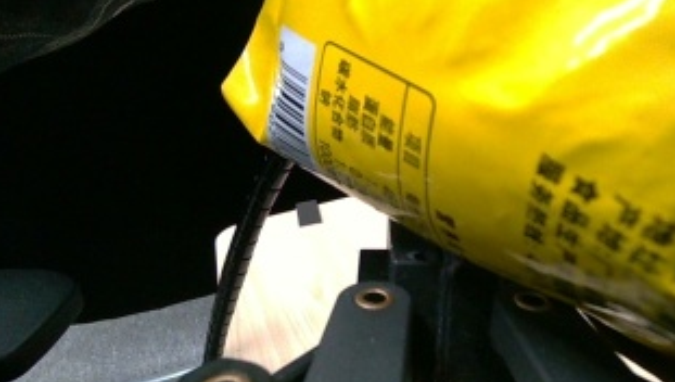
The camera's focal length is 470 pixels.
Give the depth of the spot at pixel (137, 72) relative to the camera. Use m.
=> Looks like 0.796 m.
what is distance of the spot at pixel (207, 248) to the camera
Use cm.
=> About 106.1 cm from the camera.
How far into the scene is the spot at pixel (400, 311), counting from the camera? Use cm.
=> Depth: 7.0 cm.
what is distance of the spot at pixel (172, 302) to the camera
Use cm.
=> It's about 112.9 cm away.
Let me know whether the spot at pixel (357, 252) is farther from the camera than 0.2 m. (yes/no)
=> yes
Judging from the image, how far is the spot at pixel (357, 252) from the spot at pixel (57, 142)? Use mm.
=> Roughly 661 mm.
